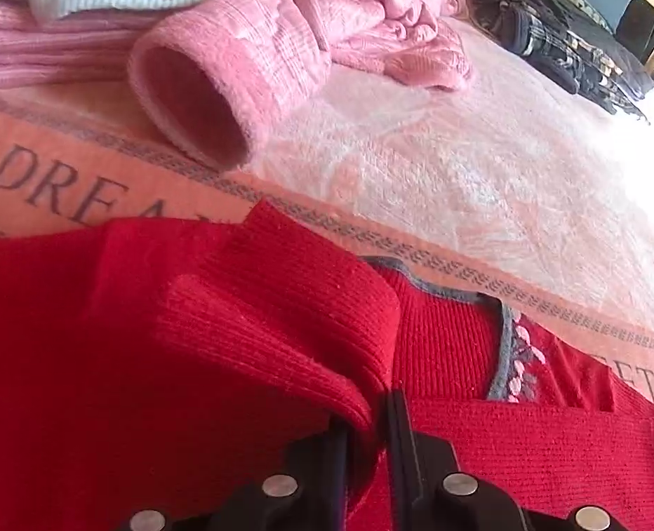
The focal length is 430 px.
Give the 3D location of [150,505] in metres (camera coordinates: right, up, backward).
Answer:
(-0.073, -0.094, -0.144)

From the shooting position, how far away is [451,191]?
1.217 ft

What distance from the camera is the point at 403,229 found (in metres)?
0.313

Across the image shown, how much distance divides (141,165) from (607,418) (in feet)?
1.194

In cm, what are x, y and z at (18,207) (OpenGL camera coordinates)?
(-19.7, 4.0, -22.1)

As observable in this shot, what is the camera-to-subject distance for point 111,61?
31.1 cm

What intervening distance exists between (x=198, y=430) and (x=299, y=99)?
0.269m

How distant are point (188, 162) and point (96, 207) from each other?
7.5 cm

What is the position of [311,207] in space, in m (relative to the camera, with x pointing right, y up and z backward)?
(-0.011, 0.040, -0.296)

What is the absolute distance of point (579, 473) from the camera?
20.5 cm

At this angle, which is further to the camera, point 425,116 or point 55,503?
point 425,116

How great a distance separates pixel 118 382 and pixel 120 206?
0.391ft

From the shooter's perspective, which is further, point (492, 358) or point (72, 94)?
point (72, 94)

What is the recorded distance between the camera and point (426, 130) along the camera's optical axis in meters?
0.433

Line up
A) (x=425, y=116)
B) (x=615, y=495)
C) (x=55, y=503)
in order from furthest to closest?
(x=425, y=116), (x=615, y=495), (x=55, y=503)

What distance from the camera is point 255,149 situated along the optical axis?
0.272 meters

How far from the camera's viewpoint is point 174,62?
0.865ft

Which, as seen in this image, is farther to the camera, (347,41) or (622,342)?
(347,41)

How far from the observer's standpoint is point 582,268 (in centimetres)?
37.3

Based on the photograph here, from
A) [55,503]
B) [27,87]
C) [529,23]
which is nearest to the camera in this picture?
[55,503]

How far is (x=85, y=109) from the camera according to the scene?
0.292m

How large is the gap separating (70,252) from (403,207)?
0.237 metres

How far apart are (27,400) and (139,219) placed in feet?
0.398
